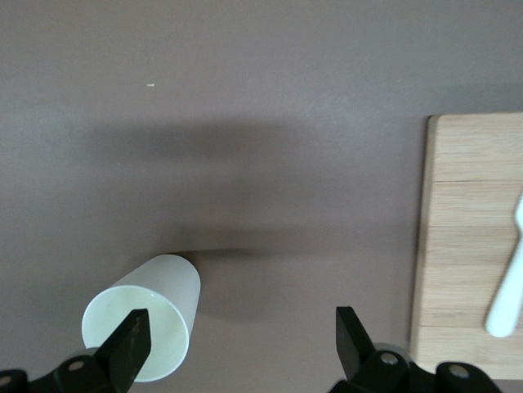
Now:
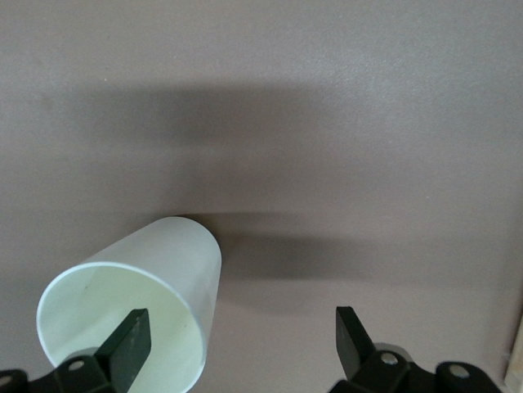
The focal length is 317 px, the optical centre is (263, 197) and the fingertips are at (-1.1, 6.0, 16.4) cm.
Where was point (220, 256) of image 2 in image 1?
[199, 282]
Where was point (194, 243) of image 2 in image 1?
[182, 273]
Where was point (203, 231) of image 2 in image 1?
[188, 264]
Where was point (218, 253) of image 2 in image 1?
[198, 280]
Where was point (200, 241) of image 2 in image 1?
[187, 272]
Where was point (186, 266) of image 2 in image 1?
[177, 287]
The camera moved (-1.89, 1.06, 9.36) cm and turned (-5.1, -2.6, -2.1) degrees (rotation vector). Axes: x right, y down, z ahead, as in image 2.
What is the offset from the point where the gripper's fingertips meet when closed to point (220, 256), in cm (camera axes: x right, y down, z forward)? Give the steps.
Match in image 1: (199, 282)
Lens distortion: small
Without the rotation = (199, 282) rotated by (5.1, 2.6, 2.1) degrees = (212, 250)
Parallax in x = 212 − 220 = -8 px, too small to triangulate
Estimated depth ≈ 20.2 cm
Right of the camera = (x − centre x) × depth ÷ focal length = (220 − 263) × 20.2 ÷ 317 = -2.7 cm
Down from the camera = (y − centre y) × depth ÷ focal length = (256 − 197) × 20.2 ÷ 317 = 3.8 cm
Offset = (right, down, depth) − fingertips = (-2.7, 3.8, 20.2) − (-1.1, 6.0, 16.4) = (-1.6, -2.2, 3.8) cm
Is that point where the fingertips would close? no
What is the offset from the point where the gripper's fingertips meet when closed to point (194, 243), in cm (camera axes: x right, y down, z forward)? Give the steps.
Match in image 1: (182, 273)
Lens distortion: small
Without the rotation = (182, 273) rotated by (5.1, 2.6, 2.1) degrees = (196, 240)
Parallax in y = 240 − 243 = -3 px, too small to triangulate
Estimated depth ≈ 17.3 cm
Right of the camera = (x − centre x) × depth ÷ focal length = (194 − 263) × 17.3 ÷ 317 = -3.8 cm
Down from the camera = (y − centre y) × depth ÷ focal length = (243 − 197) × 17.3 ÷ 317 = 2.5 cm
Offset = (right, down, depth) − fingertips = (-3.8, 2.5, 17.3) − (-1.1, 6.0, 16.4) = (-2.7, -3.5, 0.9) cm
Is that point where the fingertips would close? no
